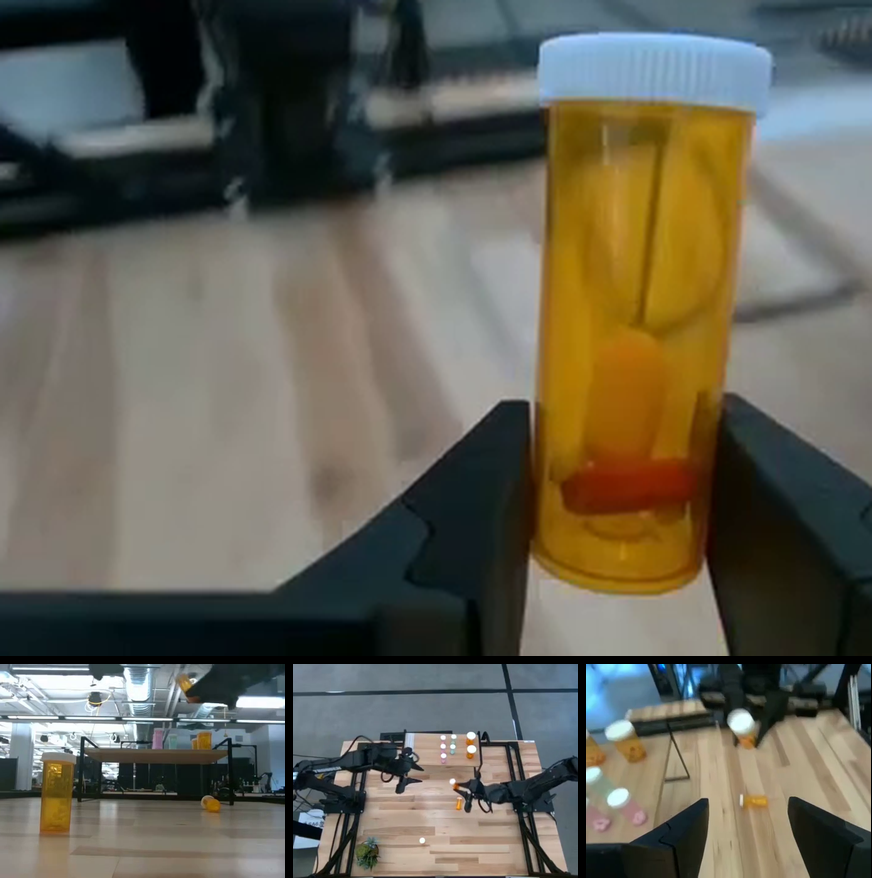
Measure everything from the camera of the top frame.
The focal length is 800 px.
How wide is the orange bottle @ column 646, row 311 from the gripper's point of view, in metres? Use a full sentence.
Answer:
Measured across, the orange bottle @ column 646, row 311 comes to 0.023 m.
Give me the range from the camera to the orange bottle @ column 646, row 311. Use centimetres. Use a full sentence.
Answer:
Looking through the camera, the orange bottle @ column 646, row 311 is about 9.1 cm away.
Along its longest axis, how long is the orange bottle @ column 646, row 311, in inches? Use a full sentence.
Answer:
Physically, the orange bottle @ column 646, row 311 is about 2.5 in in length.
